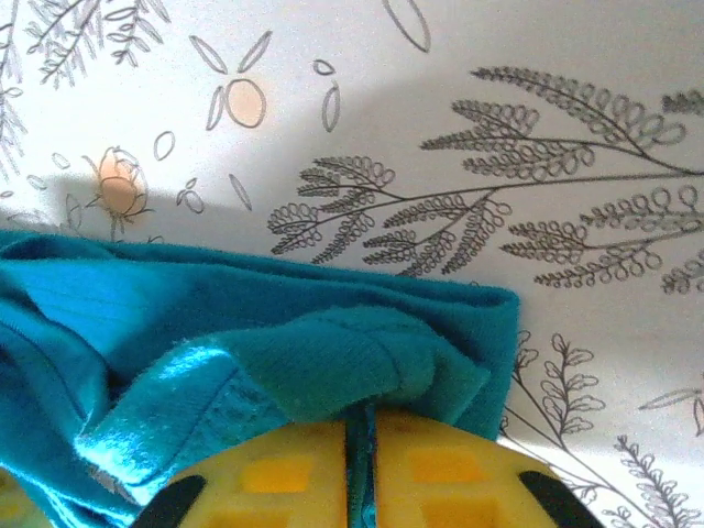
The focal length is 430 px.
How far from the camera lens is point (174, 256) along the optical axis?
107mm

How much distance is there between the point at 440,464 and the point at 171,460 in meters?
0.066

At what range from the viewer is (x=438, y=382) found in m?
0.082

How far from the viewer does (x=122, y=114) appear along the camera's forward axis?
0.321ft

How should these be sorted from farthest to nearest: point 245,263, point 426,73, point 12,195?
point 12,195, point 245,263, point 426,73

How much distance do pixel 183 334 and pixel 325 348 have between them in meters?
0.051

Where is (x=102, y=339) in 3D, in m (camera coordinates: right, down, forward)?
(-0.073, 0.022, 0.123)

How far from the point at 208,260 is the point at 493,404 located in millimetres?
71

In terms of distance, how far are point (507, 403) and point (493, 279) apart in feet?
0.091

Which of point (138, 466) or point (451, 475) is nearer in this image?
point (451, 475)

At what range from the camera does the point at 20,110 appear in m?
0.112

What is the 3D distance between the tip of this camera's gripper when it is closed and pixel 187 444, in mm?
41

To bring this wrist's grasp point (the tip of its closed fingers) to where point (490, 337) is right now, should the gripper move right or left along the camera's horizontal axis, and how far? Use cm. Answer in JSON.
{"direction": "right", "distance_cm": 2.4}

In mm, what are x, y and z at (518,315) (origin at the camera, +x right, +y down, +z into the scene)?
(29, 9, 77)

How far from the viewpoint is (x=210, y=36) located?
0.264 ft

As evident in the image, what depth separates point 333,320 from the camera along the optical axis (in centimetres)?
8.1

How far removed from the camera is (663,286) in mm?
66

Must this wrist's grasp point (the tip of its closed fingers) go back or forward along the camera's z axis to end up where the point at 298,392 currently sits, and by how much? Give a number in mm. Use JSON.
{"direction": "back", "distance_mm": 17}

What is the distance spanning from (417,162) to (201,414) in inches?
2.81

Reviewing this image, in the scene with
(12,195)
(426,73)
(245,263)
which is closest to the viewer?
(426,73)

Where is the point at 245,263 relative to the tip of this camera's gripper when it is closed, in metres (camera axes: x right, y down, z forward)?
(-0.026, -0.036, 0.005)

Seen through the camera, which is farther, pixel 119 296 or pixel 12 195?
pixel 12 195

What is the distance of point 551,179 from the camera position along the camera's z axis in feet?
0.218

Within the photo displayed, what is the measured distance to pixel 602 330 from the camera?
7.3cm

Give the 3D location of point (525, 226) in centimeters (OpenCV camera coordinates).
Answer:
(2.8, -0.6, 7.1)

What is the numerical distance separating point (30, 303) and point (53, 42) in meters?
0.074
